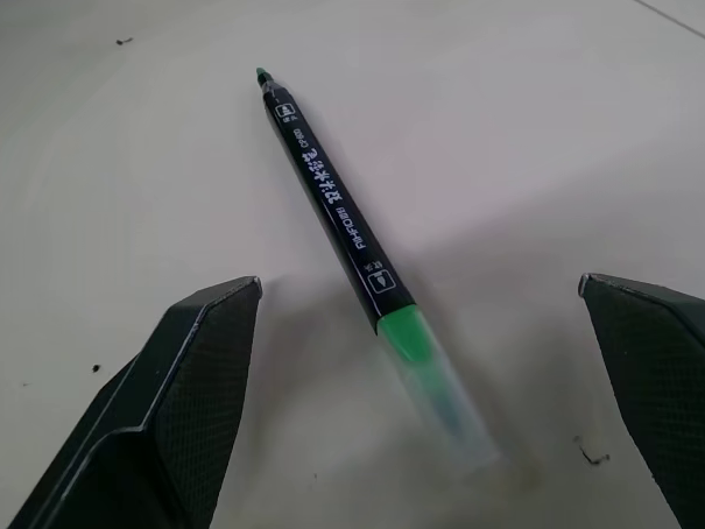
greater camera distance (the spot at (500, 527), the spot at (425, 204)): spot at (425, 204)
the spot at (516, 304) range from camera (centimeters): 10.9
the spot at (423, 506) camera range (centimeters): 8.7
